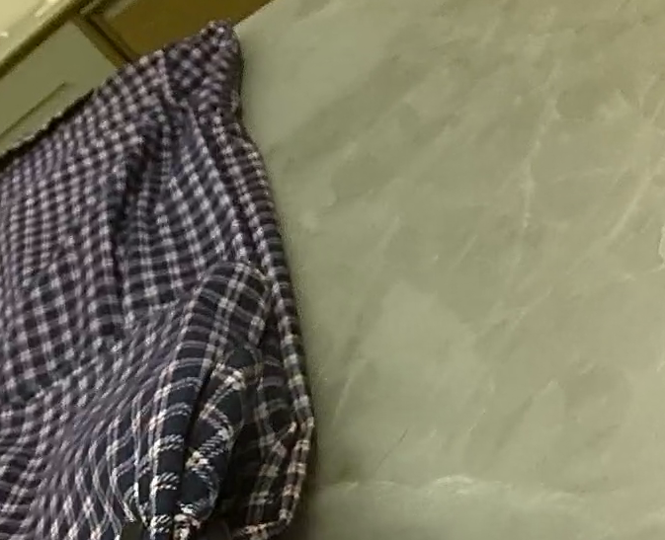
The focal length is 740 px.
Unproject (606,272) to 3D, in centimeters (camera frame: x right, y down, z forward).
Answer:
(7.3, -0.2, 18.5)

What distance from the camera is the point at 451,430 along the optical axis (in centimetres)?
17.8

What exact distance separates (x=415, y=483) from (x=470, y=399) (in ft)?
0.084

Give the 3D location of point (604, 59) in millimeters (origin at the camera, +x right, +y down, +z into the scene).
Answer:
(103, -81, 255)

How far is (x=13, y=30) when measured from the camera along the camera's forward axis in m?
1.544

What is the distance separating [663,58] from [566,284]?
11.0 cm

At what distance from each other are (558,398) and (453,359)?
35 millimetres

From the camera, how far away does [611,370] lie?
0.541 feet

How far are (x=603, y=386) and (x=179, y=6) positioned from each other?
1359 mm

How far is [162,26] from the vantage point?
1.373 meters

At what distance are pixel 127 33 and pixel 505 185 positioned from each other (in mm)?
1301

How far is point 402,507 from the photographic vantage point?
17.0 centimetres

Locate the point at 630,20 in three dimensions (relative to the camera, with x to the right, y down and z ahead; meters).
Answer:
(0.122, -0.103, 0.266)

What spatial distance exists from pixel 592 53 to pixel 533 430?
0.537 feet

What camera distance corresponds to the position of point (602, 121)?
22.9 centimetres

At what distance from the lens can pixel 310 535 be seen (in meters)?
0.177

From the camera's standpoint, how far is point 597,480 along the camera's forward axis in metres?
0.148

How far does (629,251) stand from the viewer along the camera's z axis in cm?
18.6
